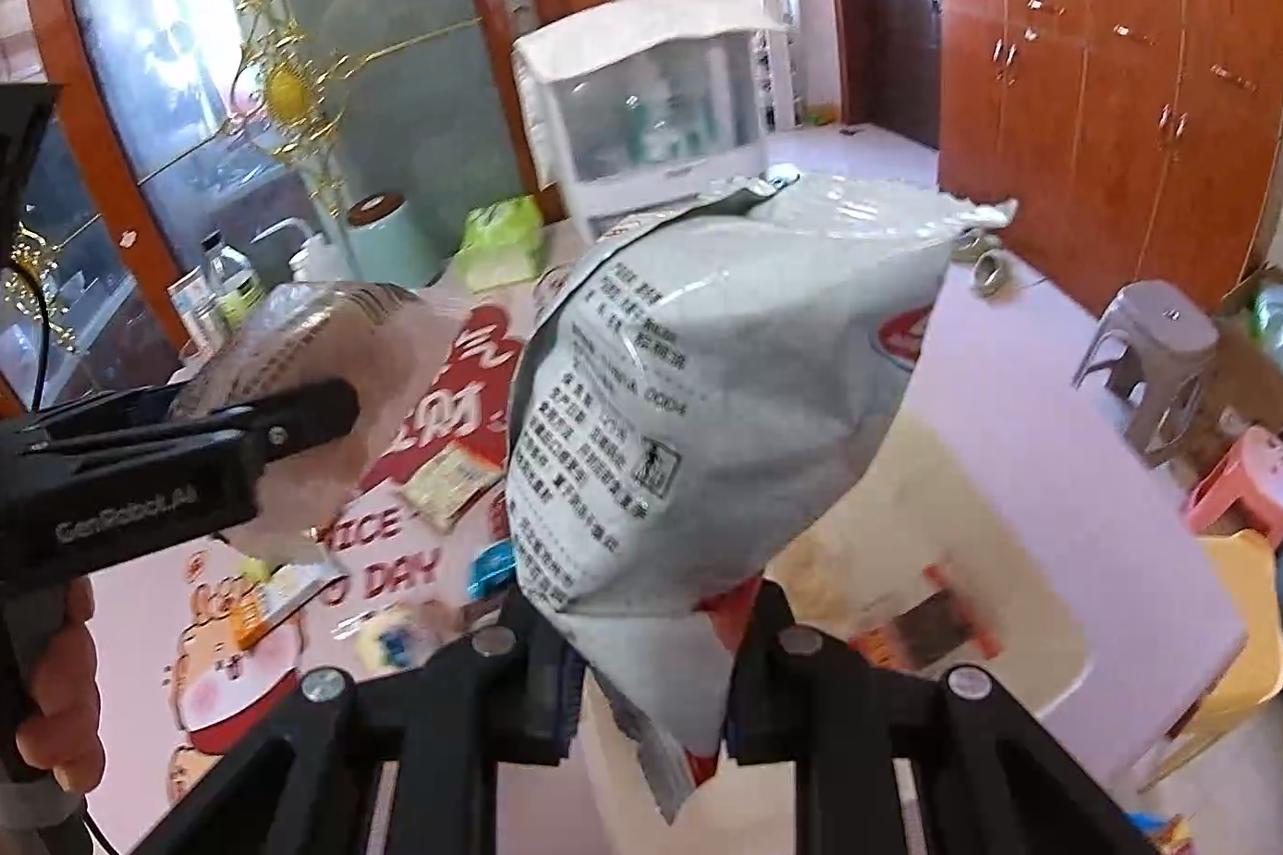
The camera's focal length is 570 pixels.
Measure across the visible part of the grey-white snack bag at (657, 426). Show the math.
Real size ≈ 5.2 cm
Opposite edges: (526, 356), (822, 514)
Size in the image = √((822 − 526)² + (514 − 356)²) = 336 px
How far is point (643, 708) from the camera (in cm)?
7.9
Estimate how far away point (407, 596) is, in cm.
38.6
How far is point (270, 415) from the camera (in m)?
0.125
